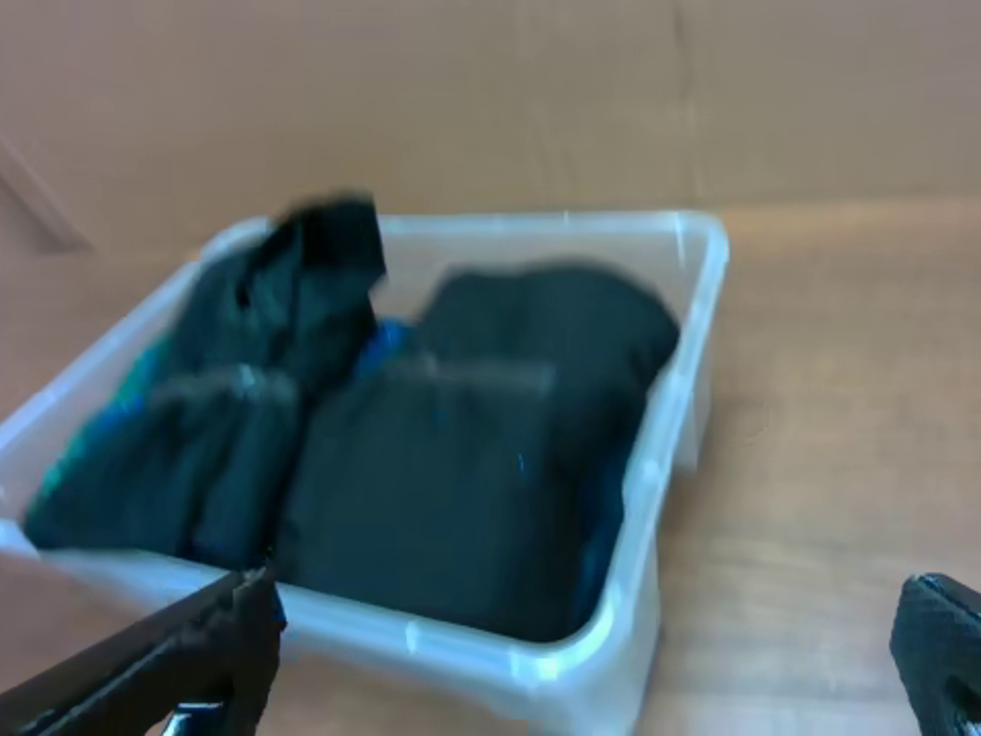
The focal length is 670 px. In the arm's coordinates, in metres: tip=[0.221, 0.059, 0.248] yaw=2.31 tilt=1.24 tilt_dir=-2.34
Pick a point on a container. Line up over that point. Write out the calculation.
Container: at (567, 685)
Spot straight below the gripper: below the image
Gap right in the image ≈ -0.034 m
Gap up in the image ≈ 0.042 m
Image right, in the arm's axes = (cos(yaw), sin(yaw)) = (cos(2.31), sin(2.31)) = (-0.674, 0.739)
Image up, in the arm's axes = (-sin(yaw), cos(yaw)) = (-0.739, -0.674)
Move = gap right × image right + gap up × image up = -0.034 × (-0.674, 0.739) + 0.042 × (-0.739, -0.674) = (-0.008, -0.053) m
Goal = tip + move = (0.221, 0.059) + (-0.008, -0.053) = (0.213, 0.006) m
Length of the move = √((-0.008)² + (-0.053)²) = 0.054 m
Lined up already (within 0.02 m)? 0.054 ≥ 0.02, so no
